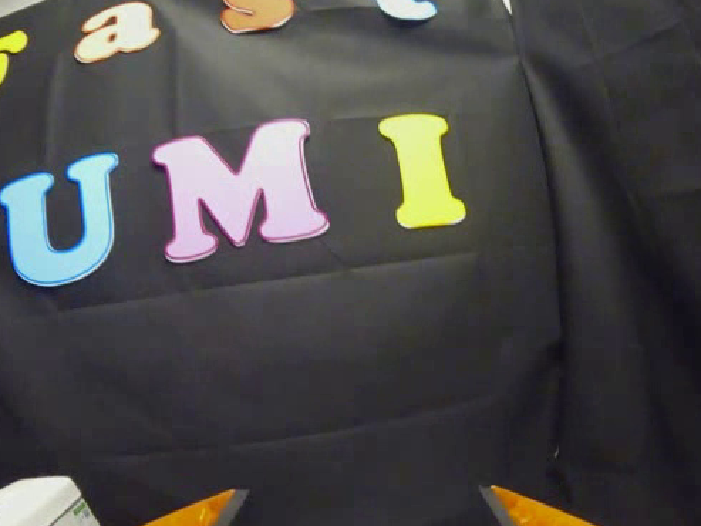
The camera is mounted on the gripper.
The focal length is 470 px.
Compute the depth of the spot at x=157, y=374 in camera coordinates.
1) 71.9 in
2) 34.3 in

2)

What is the depth value of the spot at x=277, y=51?
1) 13.4 in
2) 42.2 in
3) 23.8 in

2)

Tell me if the spot at x=407, y=286 is beyond 90 in from the camera.
1) Yes
2) No

2)

